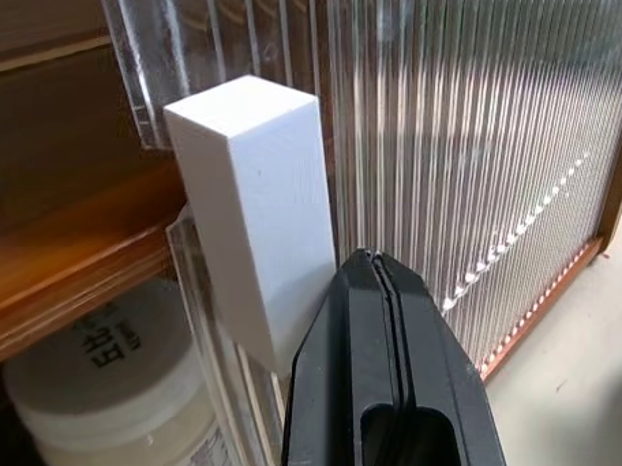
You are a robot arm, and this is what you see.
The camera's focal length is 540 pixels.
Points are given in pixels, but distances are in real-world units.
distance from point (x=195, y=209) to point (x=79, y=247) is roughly 0.04 m
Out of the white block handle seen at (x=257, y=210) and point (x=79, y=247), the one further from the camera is point (x=79, y=247).
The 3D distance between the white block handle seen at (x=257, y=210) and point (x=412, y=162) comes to 0.07 m.
